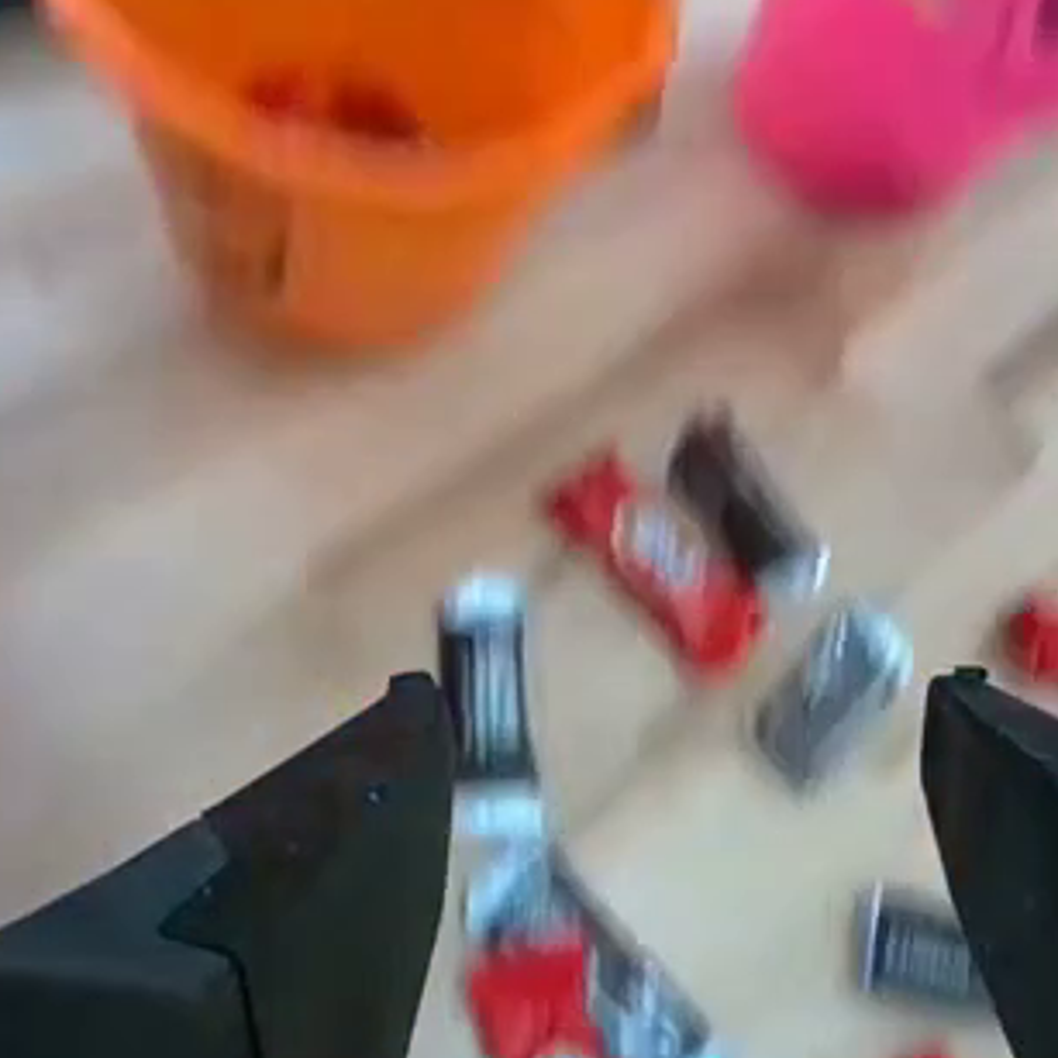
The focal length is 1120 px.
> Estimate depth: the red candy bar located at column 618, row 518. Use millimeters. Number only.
382
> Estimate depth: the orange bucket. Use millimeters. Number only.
392
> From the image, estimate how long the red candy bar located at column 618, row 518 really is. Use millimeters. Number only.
83
